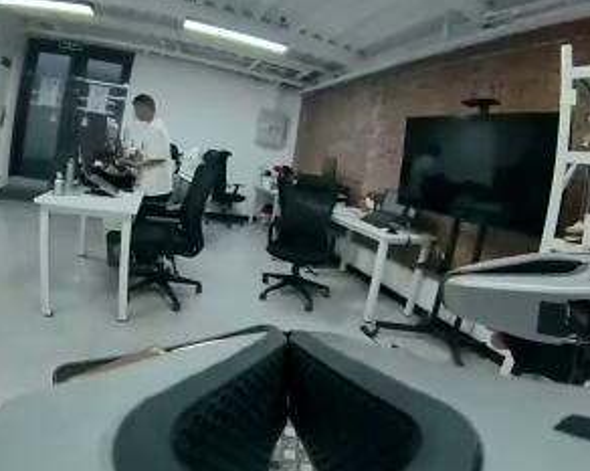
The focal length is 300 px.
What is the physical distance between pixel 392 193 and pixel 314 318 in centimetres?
131.6

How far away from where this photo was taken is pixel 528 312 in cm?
15.6

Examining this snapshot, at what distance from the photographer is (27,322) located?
150.2 centimetres

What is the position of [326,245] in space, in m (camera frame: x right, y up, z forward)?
(0.285, -0.096, 2.801)

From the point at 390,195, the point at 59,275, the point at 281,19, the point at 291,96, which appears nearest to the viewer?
the point at 59,275

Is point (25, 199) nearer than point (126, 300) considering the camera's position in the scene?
No

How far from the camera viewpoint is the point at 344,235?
3880mm

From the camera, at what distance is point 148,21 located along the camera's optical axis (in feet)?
10.499

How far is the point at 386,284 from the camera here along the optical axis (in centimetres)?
318.7

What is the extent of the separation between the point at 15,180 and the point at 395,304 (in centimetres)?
581.6

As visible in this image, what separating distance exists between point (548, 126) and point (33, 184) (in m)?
6.347

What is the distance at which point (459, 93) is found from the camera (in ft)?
7.840

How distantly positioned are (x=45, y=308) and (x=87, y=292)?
0.440 metres

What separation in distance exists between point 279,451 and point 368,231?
208.2 cm

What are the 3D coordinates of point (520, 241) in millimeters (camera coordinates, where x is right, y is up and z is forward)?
(1629, -93, 1969)

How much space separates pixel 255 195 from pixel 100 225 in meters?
2.666

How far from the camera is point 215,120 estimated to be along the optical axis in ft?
16.068

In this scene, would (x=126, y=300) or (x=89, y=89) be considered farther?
(x=89, y=89)

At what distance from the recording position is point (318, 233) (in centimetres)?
289.6

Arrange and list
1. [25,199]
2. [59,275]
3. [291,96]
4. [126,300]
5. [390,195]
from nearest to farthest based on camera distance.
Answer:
[126,300], [59,275], [390,195], [25,199], [291,96]

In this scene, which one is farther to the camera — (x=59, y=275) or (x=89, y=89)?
(x=89, y=89)

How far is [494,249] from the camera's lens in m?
2.167

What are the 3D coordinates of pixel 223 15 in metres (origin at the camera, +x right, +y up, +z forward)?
(-0.848, 2.586, 2.974)
